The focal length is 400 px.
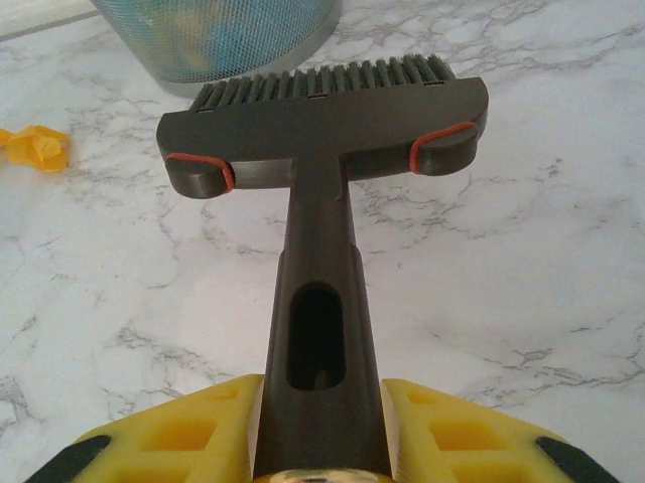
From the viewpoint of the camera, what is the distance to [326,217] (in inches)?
4.48

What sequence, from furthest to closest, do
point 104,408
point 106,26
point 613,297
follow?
point 106,26 → point 104,408 → point 613,297

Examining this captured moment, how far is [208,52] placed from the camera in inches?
11.94

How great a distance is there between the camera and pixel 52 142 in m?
0.357

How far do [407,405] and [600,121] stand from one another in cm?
26.6

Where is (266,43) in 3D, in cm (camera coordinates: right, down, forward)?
(-4.4, -15.9, 31.2)

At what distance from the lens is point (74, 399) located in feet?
0.814

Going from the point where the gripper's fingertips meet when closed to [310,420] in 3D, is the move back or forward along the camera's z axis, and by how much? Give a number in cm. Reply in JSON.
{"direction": "back", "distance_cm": 2.3}

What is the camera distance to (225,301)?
0.842 ft

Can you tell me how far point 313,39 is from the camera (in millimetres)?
345

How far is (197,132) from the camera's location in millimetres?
170

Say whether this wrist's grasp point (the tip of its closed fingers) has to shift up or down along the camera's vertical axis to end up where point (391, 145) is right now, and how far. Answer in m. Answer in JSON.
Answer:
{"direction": "up", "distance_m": 0.072}

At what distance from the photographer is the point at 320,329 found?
0.090 meters

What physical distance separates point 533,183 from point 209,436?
243 mm

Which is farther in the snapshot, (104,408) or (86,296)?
(86,296)

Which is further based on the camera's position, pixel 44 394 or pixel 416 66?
pixel 44 394

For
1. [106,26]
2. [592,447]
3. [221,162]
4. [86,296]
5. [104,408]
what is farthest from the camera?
[106,26]

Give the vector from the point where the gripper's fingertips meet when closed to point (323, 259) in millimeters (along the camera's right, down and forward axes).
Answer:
(0, -32, 6)

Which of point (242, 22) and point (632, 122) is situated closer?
point (632, 122)

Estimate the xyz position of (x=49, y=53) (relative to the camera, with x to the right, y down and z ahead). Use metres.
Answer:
(-0.346, -0.243, 0.499)

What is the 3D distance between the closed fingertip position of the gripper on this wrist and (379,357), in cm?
12.8

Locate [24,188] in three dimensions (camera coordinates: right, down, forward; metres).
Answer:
(-0.281, -0.053, 0.370)

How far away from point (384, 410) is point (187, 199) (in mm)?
271

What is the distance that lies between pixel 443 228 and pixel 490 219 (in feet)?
0.091

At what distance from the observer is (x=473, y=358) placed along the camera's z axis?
0.667 feet

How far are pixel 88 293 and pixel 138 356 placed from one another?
0.074 m

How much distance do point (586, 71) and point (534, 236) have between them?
14.2cm
